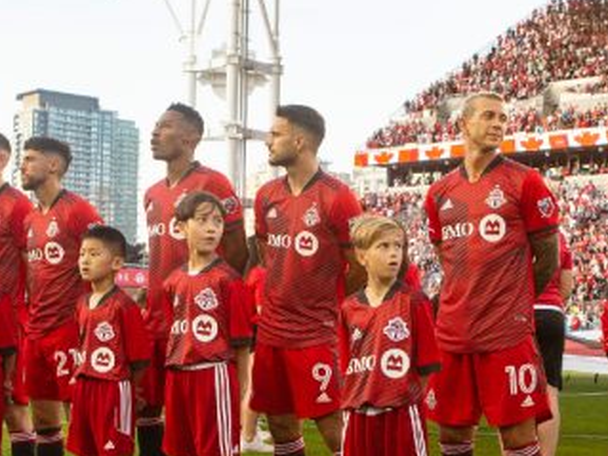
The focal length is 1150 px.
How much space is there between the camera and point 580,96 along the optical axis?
41.2 meters

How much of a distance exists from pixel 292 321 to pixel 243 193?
34.2 metres

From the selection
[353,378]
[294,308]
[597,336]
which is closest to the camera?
[353,378]

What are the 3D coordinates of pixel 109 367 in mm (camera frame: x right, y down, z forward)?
(-1004, 719, 5937)

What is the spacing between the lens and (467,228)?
573 cm

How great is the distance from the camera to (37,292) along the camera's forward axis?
6.92m

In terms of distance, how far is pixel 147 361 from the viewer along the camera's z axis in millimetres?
6035

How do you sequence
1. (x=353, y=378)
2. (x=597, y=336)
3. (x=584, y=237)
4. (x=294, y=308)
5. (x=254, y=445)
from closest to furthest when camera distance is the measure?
(x=353, y=378), (x=294, y=308), (x=254, y=445), (x=597, y=336), (x=584, y=237)

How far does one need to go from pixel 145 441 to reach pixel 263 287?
45.0 inches

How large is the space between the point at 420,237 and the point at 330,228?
3517 centimetres

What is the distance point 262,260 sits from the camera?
21.3ft

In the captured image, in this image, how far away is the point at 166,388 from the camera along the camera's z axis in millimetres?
5822

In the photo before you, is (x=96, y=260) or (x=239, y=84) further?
(x=239, y=84)

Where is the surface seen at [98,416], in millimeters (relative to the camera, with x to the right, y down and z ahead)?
(-1051, 964, 5866)

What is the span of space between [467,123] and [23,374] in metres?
3.07

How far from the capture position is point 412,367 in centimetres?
515

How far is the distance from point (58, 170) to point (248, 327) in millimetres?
2046

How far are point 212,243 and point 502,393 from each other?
163 cm

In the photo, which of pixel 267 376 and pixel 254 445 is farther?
pixel 254 445

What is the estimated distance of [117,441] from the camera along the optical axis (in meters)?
5.83

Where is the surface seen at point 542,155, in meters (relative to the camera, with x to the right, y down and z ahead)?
(8.51, -2.58, 41.21)

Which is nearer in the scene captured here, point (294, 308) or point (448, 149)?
point (294, 308)

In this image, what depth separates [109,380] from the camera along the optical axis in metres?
5.91
